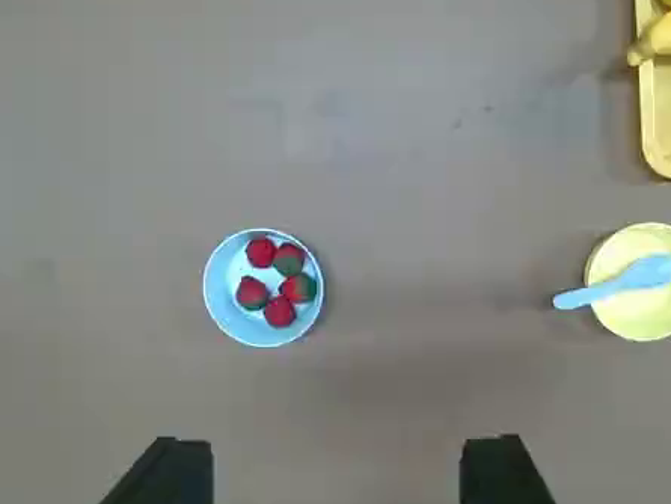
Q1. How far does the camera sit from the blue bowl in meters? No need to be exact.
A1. Along the camera's viewing axis, the blue bowl is 0.61 m out.

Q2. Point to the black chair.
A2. I can't find the black chair in this picture.

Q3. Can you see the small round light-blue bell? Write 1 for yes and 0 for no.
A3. 0

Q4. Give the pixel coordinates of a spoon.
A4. <617, 285>

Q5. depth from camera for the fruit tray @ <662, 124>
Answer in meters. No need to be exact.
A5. From where the picture was taken, the fruit tray @ <662, 124> is about 0.57 m away.

